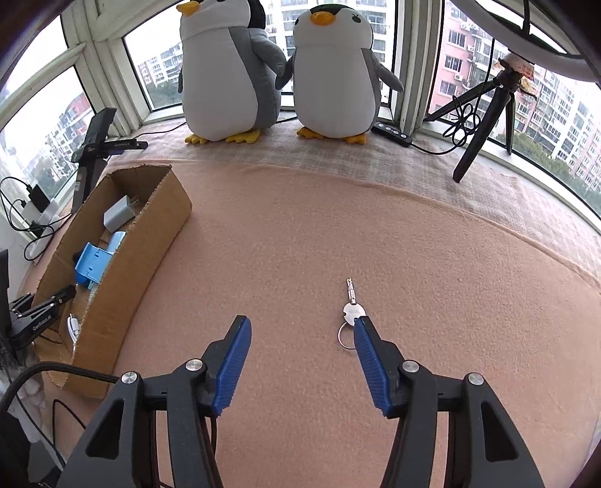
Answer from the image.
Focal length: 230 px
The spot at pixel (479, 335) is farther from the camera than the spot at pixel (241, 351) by 6 cm.
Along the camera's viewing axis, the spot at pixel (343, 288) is 19 cm out.
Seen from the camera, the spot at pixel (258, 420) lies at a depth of 15 cm.
